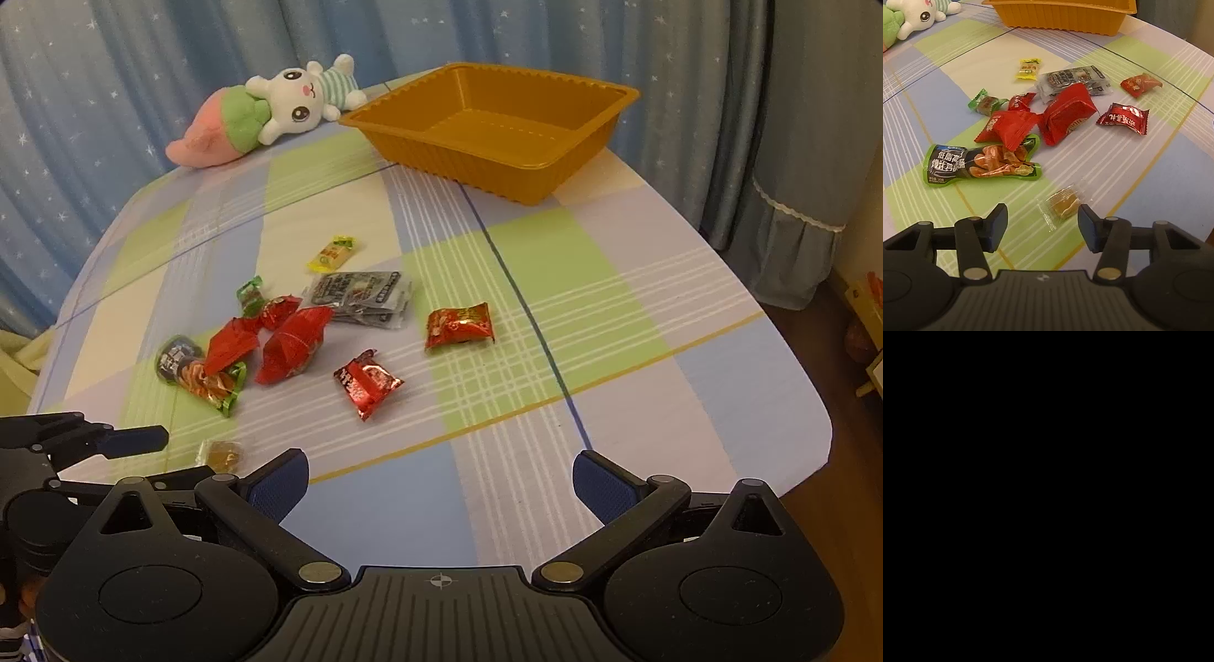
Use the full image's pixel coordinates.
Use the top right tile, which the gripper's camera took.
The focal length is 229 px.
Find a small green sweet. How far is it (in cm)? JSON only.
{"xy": [984, 103], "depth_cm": 25.3}
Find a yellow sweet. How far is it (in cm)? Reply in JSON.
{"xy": [1029, 68], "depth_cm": 28.9}
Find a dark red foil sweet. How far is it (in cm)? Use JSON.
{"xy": [1123, 118], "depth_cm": 22.1}
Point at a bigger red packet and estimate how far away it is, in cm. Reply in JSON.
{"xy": [1067, 114], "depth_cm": 21.4}
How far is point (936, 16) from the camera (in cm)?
47.7
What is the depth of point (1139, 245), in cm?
8.9
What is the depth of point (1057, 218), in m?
0.183
